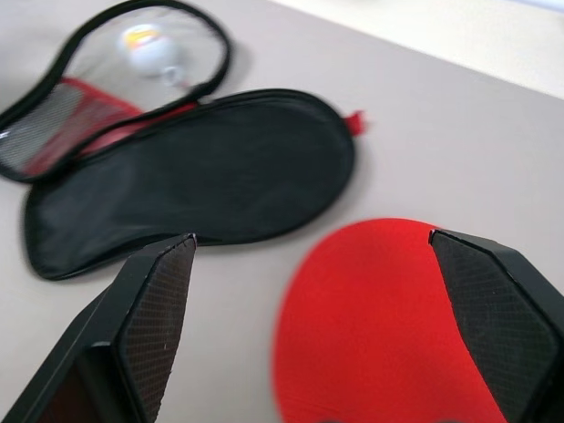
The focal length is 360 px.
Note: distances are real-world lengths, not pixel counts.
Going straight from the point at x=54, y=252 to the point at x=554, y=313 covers 29.6 centimeters.
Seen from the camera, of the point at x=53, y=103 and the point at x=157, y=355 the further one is the point at x=53, y=103.
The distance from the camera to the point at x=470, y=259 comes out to 8.4 centimeters.
